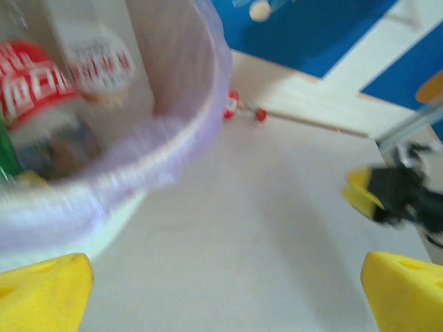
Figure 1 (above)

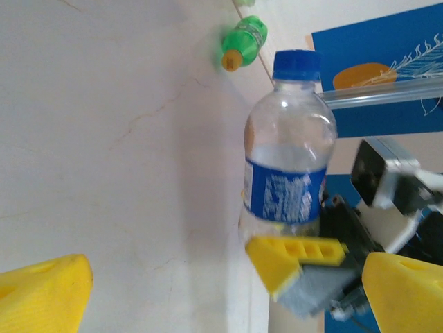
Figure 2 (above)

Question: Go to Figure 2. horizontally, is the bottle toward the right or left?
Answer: right

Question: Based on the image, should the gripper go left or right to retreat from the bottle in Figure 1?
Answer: right

